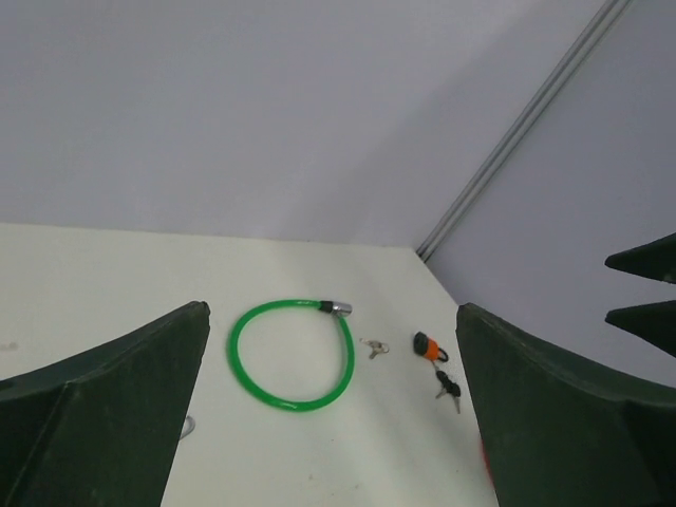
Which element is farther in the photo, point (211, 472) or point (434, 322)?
point (434, 322)

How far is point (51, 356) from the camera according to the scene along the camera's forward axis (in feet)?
1.463

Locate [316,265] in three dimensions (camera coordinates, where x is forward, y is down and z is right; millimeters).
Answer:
(809, 12, -49)

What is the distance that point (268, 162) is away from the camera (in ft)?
2.191

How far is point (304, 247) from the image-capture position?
0.835 metres

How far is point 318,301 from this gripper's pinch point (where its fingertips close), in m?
0.563

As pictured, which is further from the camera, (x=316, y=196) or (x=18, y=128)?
(x=316, y=196)

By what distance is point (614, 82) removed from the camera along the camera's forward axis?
767 millimetres

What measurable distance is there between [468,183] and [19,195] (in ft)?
2.804

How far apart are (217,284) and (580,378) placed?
0.614m

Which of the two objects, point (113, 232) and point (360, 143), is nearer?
point (113, 232)

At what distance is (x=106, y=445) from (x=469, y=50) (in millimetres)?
770

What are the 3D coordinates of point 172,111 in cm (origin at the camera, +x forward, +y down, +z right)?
(53.7, -19.6, -22.2)

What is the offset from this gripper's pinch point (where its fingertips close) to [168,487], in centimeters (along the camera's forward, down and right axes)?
(25.6, 20.9, -16.9)

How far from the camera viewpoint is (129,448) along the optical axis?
0.094 metres

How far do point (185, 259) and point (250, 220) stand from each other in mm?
141

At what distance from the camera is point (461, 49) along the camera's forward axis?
2.230ft

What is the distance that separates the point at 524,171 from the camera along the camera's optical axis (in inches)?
35.48

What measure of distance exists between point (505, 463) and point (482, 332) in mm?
36

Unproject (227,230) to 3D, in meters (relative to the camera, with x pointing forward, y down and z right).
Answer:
(0.733, -0.051, -0.203)

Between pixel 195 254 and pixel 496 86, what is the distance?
640 mm

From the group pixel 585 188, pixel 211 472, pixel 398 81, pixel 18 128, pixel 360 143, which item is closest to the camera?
pixel 211 472

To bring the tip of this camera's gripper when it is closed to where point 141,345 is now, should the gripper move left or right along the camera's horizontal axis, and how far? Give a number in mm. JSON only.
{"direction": "left", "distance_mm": 45}

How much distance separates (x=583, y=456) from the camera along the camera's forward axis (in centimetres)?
7.3

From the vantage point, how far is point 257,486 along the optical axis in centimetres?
44.6

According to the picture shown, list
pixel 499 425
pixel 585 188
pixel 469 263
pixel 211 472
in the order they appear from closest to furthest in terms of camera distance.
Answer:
pixel 499 425 → pixel 211 472 → pixel 585 188 → pixel 469 263

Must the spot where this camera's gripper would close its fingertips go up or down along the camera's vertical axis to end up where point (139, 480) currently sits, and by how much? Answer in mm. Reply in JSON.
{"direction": "down", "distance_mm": 35}
